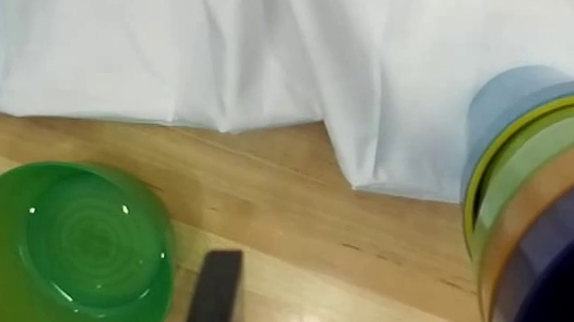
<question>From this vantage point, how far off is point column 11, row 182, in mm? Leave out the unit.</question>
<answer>426</answer>
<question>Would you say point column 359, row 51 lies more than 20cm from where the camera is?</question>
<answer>Yes</answer>
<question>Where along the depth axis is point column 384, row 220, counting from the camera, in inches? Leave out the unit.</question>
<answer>17.1</answer>
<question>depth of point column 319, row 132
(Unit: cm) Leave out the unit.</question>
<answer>42.9</answer>
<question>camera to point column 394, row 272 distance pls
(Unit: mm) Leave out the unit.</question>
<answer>442</answer>
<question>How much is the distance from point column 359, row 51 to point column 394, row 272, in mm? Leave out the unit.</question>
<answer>128</answer>
